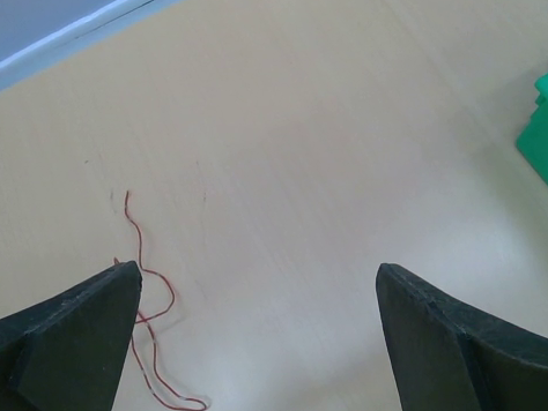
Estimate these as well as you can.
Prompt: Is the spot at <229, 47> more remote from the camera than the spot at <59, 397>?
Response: yes

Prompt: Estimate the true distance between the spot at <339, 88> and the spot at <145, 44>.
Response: ~184 mm

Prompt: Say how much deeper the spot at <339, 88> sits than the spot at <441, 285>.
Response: ~62 mm

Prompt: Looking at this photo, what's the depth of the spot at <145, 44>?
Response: ~418 mm

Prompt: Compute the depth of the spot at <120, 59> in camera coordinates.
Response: ~416 mm

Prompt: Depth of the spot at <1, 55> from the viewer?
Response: ~434 mm

